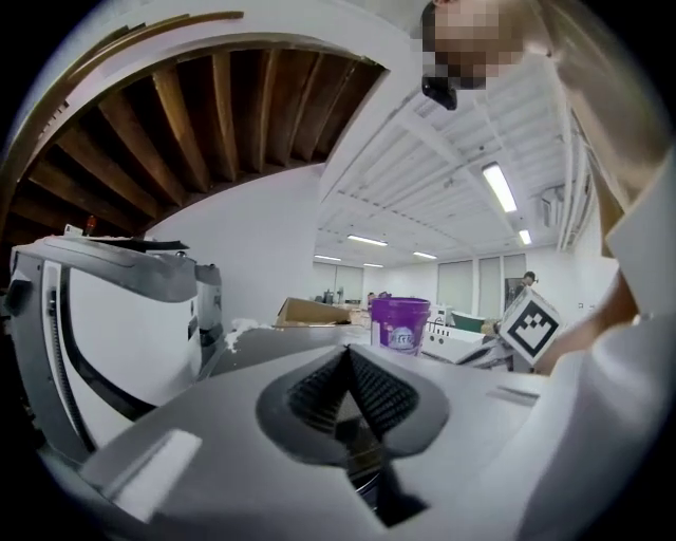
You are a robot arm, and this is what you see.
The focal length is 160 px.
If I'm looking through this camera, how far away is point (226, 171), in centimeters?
107.7 cm
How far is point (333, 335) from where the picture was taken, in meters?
0.602 m
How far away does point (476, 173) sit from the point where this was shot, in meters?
1.459 m
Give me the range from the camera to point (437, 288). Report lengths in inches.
216.5 in
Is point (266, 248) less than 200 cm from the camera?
yep
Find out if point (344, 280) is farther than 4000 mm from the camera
yep
